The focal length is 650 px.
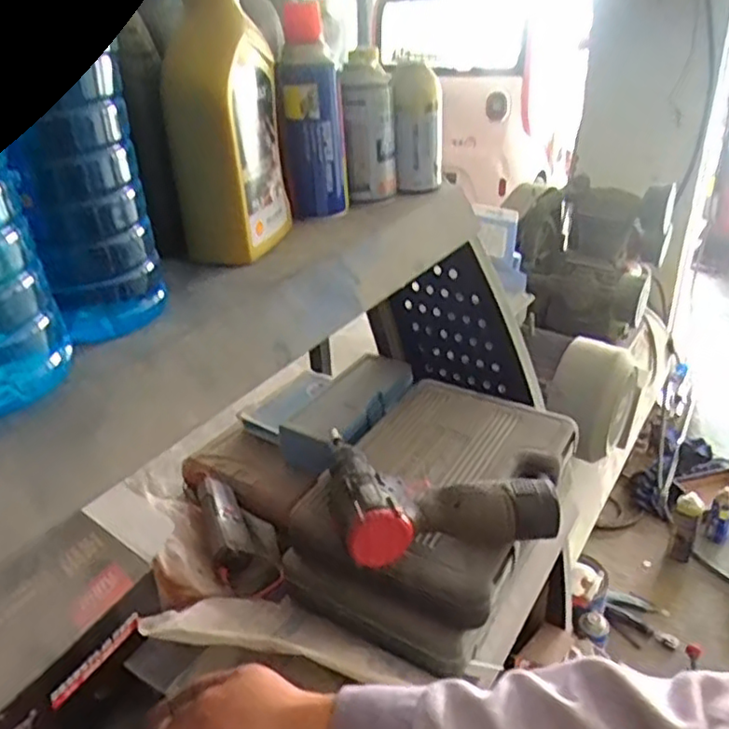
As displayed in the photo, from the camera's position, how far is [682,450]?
6.980 feet

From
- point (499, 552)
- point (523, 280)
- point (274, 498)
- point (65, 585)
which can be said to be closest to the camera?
point (65, 585)

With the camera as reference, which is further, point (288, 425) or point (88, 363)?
point (288, 425)

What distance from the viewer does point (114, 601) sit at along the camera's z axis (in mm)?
512

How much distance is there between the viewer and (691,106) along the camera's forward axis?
2.407 m

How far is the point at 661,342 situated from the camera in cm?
219.5

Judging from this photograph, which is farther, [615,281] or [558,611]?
[615,281]

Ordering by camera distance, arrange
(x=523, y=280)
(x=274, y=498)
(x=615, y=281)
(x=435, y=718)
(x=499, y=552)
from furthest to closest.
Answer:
(x=615, y=281), (x=523, y=280), (x=274, y=498), (x=499, y=552), (x=435, y=718)

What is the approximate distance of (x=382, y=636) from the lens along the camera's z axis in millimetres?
620

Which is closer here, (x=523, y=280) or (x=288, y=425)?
(x=288, y=425)

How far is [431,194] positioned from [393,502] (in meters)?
0.341

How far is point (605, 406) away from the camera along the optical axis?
123.5cm

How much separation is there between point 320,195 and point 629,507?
168.1 centimetres

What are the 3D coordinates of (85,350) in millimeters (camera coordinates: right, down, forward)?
(-180, -9, 425)

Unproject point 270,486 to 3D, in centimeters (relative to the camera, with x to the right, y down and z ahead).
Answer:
(-11.2, 14.6, 78.6)

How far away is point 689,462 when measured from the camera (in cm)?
206.9

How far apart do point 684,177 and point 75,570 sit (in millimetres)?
2393

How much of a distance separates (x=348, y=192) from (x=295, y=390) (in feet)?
1.109

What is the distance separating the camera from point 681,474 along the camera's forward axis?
79.61 inches

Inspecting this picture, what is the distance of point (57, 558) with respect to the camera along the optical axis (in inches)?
20.41

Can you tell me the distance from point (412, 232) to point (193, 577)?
40.5 centimetres

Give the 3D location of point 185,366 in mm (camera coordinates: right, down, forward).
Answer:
(-119, 1, 439)

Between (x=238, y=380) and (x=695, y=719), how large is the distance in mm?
332
